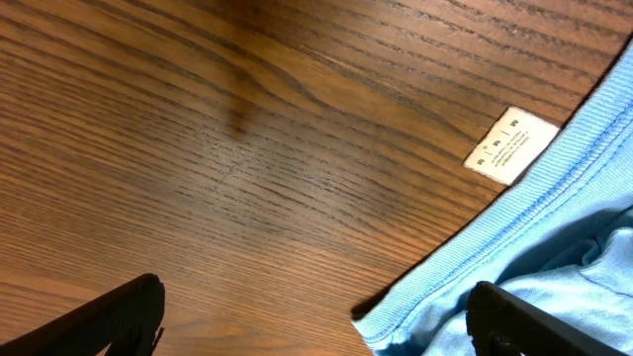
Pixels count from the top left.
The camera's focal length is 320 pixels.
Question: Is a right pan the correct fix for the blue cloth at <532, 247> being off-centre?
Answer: yes

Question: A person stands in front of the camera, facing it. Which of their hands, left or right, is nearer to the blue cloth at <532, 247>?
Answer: left

